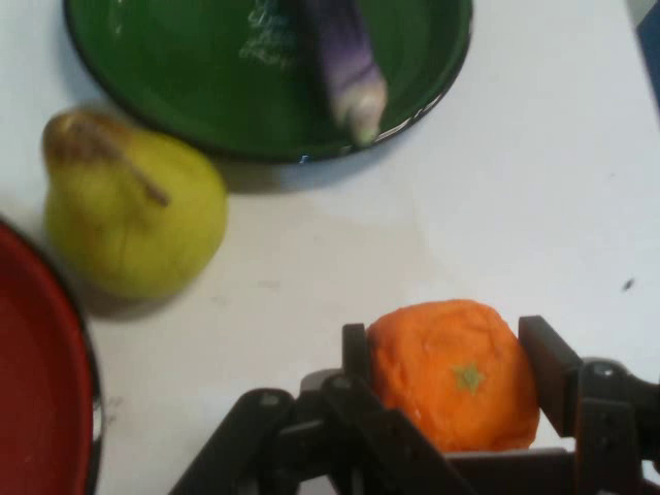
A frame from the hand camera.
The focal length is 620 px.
Question: In three-dimensional space, how far apart are point (303, 342) and the pear located at (128, 212)?
(1) 10.8 centimetres
(2) 5.6 centimetres
(3) 20.9 centimetres
(4) 2.9 centimetres
Answer: 1

Question: In three-dimensional space, how far apart are point (552, 32) and the orange located at (454, 373)?
(1) 14.1 centimetres
(2) 30.9 centimetres
Answer: 2

Question: In three-dimensional space, how far apart are point (127, 364) and point (54, 285)?
(1) 8.9 centimetres
(2) 5.1 centimetres
(3) 2.9 centimetres
(4) 1.7 centimetres
Answer: 2

